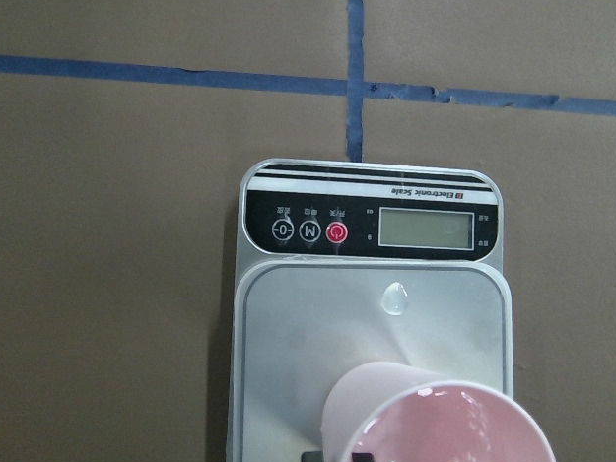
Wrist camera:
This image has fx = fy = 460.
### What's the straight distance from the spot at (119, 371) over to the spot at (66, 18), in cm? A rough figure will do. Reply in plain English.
Just about 20 cm.

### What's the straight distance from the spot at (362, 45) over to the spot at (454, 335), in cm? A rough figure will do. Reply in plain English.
Just about 18 cm.

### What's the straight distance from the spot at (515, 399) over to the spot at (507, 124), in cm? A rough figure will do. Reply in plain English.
Just about 17 cm.

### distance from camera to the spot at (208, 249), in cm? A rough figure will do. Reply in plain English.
26 cm or so.

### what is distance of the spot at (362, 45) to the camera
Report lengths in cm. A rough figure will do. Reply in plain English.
Maybe 28 cm.

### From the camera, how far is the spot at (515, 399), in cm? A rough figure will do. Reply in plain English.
Roughly 28 cm.

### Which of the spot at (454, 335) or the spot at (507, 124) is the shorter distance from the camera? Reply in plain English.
The spot at (454, 335).

